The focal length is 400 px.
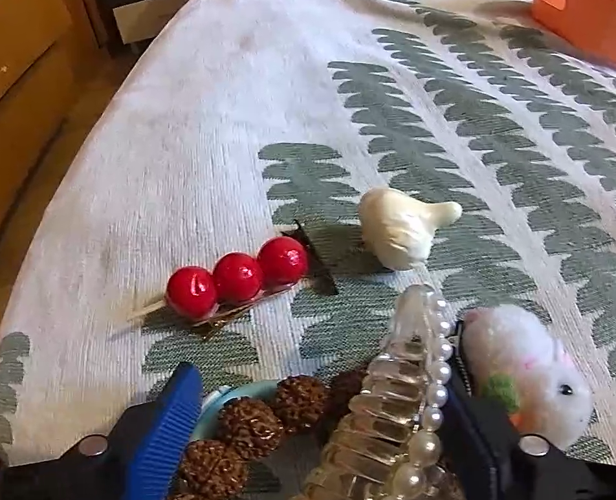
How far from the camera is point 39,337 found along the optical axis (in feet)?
0.538

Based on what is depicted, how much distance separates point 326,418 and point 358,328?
45 millimetres

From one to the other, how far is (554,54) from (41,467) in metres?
0.432

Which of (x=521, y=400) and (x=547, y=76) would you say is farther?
(x=547, y=76)

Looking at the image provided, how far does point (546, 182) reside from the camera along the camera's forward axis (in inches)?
7.62

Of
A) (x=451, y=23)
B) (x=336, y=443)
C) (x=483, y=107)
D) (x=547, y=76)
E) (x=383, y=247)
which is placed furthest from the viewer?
(x=451, y=23)

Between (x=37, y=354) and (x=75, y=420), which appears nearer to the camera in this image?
(x=75, y=420)

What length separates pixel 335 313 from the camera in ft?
0.502

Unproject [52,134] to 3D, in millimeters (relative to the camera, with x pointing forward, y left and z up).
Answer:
(931, 721, 333)

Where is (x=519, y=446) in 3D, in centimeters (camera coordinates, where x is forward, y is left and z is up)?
(6.8, -4.4, -4.1)

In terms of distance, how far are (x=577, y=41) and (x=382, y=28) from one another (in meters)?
0.199

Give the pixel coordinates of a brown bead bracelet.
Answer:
[239,452]

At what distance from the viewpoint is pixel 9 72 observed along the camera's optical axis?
0.641m

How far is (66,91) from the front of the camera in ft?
3.136

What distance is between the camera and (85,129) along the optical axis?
1061 millimetres

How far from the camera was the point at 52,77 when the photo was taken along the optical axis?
857mm

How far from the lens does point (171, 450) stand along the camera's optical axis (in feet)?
0.269

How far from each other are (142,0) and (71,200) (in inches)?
55.39
